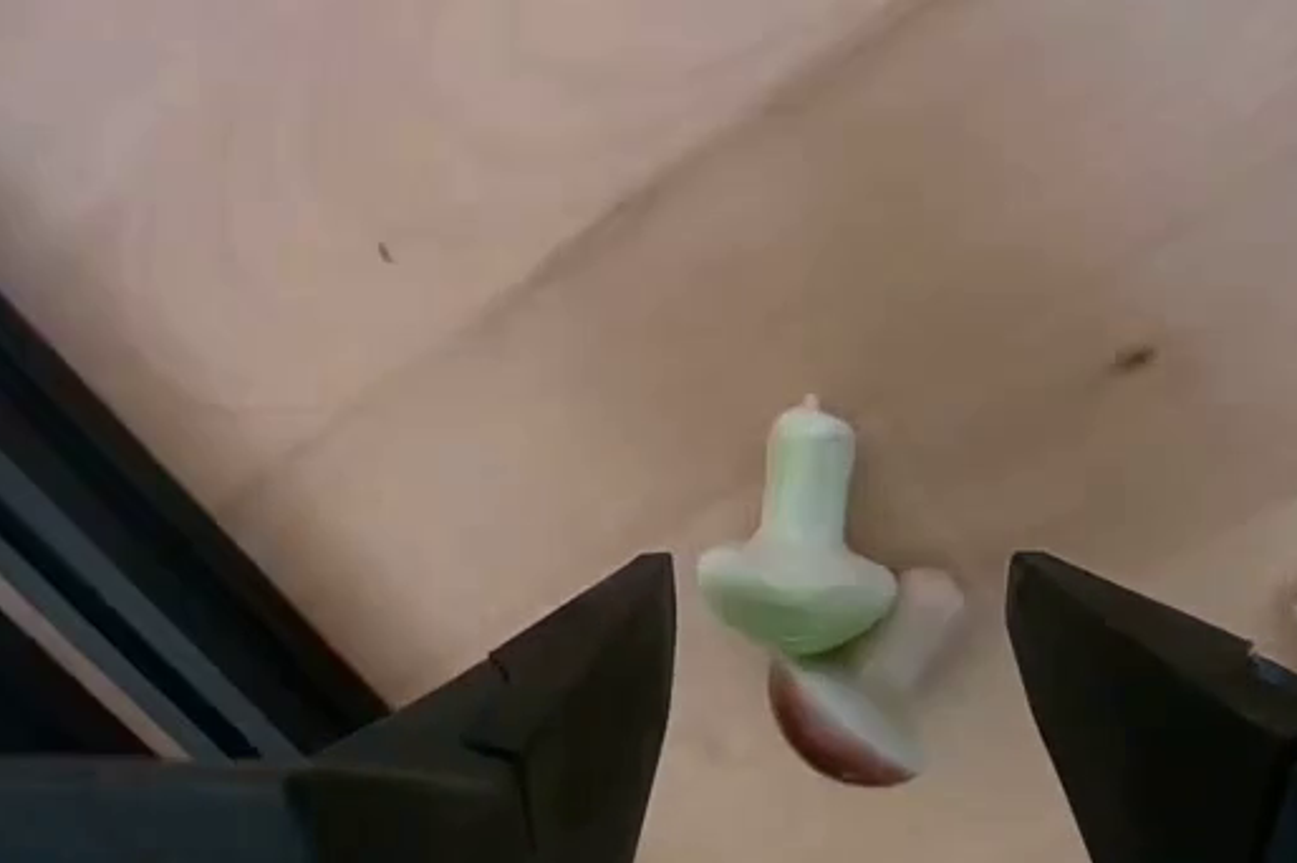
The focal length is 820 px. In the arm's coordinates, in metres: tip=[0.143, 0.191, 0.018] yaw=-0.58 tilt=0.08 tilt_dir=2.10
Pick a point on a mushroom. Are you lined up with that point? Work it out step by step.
Mushroom: pixel (793, 589)
Going straight down, the gripper lands at: (843, 573)
Error right in the image ≈ -0.007 m
Error up in the image ≈ -0.001 m
Image right, in the arm's axes = (cos(yaw), sin(yaw)) = (cos(-0.58), sin(-0.58)) = (0.836, -0.548)
Image up, in the arm's axes = (-sin(yaw), cos(yaw)) = (0.548, 0.836)
Move = error right · image right + error up · image up = -0.007 · (0.836, -0.548) + (-0.001) · (0.548, 0.836) = (-0.006, 0.003) m
New position = tip + move = (0.143, 0.191) + (-0.006, 0.003) = (0.137, 0.194) m
Length of the move = √((-0.006)² + 0.003²) = 0.007 m
Lined up (within 0.02 m)? 0.007 < 0.02, so yes
